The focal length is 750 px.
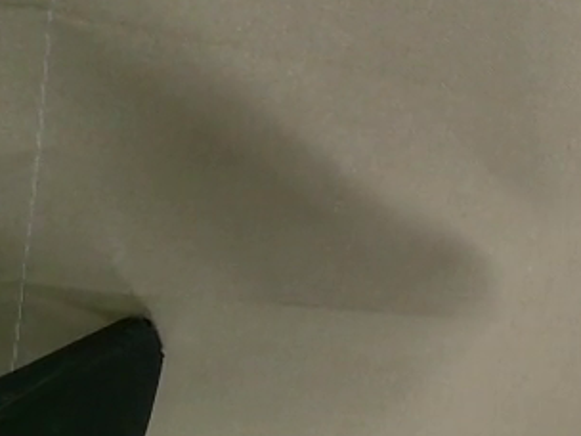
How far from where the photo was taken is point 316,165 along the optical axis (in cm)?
14.7

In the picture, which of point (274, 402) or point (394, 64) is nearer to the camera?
point (394, 64)

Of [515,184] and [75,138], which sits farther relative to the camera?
[515,184]

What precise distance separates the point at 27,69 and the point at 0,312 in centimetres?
4.5

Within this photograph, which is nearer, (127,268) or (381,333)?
(127,268)

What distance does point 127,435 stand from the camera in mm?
137

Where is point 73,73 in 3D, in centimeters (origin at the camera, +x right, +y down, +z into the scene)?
(-3.5, -2.4, 13.1)

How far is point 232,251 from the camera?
0.151 m

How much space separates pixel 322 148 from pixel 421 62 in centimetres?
2.5

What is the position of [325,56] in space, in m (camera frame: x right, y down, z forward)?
(0.007, -0.030, 0.139)

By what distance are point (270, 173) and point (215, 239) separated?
0.017 m

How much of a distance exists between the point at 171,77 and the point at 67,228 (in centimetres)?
3.3

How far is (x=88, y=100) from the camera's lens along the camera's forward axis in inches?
5.25

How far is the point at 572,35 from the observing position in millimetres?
147

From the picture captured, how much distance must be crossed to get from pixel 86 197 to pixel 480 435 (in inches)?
4.54

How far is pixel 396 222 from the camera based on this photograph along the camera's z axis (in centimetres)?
15.7

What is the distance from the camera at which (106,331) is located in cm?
13.6

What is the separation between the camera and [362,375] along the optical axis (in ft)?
0.564

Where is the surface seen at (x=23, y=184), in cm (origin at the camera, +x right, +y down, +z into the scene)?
(-4.5, -0.6, 13.7)

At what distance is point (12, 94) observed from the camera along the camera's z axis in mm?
130

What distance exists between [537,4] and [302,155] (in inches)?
2.16
